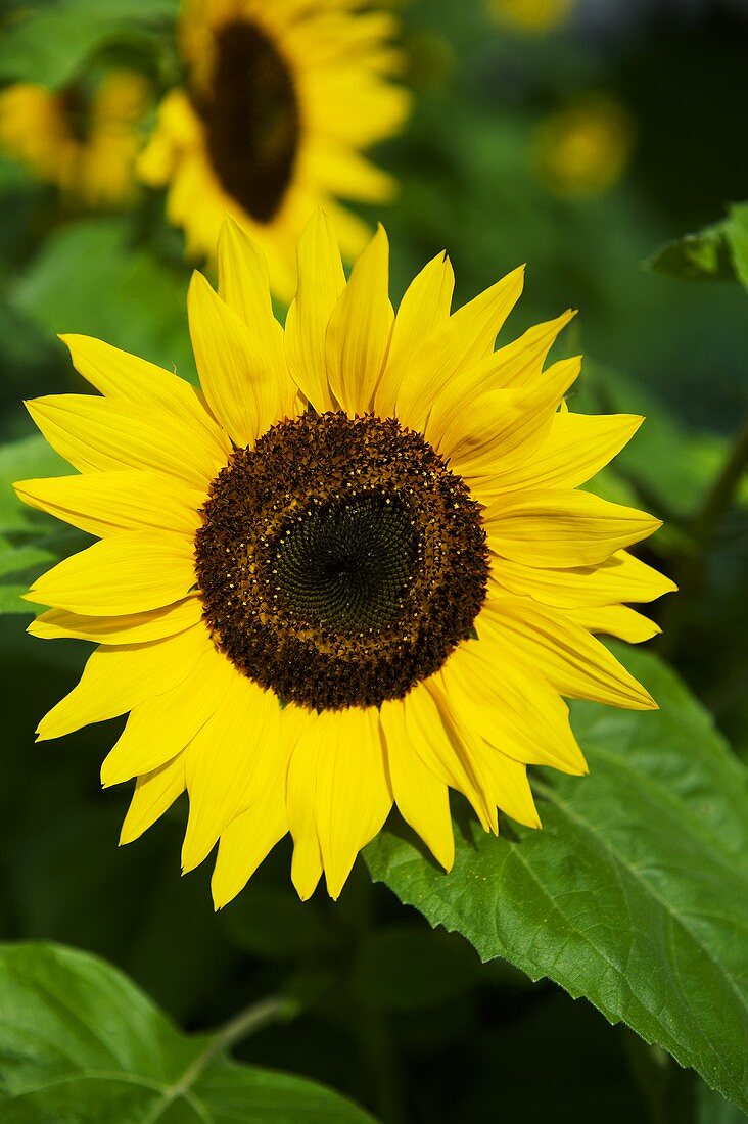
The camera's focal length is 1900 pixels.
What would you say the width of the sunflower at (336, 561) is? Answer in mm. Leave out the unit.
155
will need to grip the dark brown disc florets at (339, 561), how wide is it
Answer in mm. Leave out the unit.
70
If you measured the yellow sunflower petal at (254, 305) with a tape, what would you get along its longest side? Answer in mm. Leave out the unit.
46
